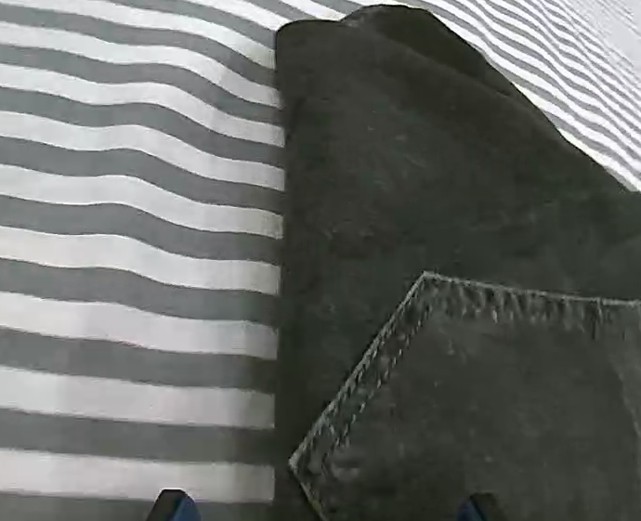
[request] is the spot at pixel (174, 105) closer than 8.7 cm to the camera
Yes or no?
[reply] No
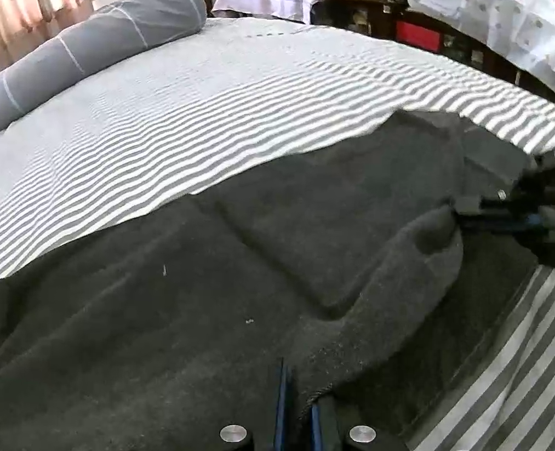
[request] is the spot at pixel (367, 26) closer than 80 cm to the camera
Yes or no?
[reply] No
